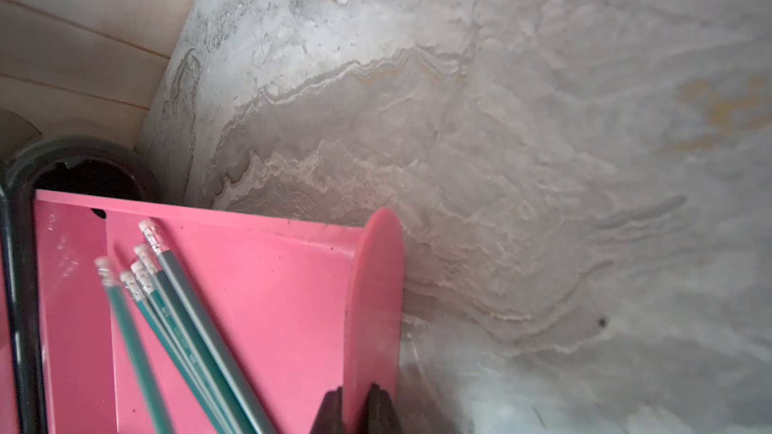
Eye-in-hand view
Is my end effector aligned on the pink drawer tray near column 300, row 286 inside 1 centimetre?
No
